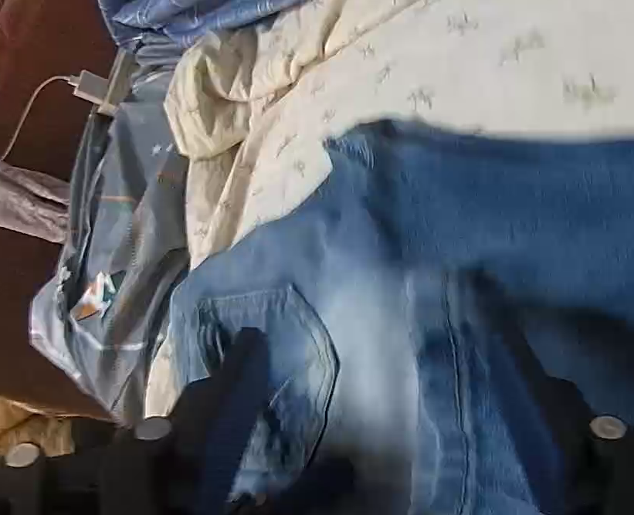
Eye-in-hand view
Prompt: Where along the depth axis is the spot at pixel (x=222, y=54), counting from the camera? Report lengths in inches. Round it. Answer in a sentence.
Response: The distance between the lens and the spot at pixel (x=222, y=54) is 18 inches.

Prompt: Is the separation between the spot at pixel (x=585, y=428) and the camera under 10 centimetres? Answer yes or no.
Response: Yes

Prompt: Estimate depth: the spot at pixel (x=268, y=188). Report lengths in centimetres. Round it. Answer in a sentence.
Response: The spot at pixel (x=268, y=188) sits 40 centimetres from the camera.

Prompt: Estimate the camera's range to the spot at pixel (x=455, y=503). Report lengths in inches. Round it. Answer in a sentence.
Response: From where the picture was taken, the spot at pixel (x=455, y=503) is about 6 inches away.

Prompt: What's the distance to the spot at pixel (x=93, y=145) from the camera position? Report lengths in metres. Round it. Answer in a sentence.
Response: From where the picture was taken, the spot at pixel (x=93, y=145) is about 0.67 metres away.

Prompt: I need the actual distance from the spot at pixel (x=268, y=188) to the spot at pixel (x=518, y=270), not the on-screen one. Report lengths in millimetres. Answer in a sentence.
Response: Measured in 3D, the distance from the spot at pixel (x=268, y=188) to the spot at pixel (x=518, y=270) is 278 millimetres.

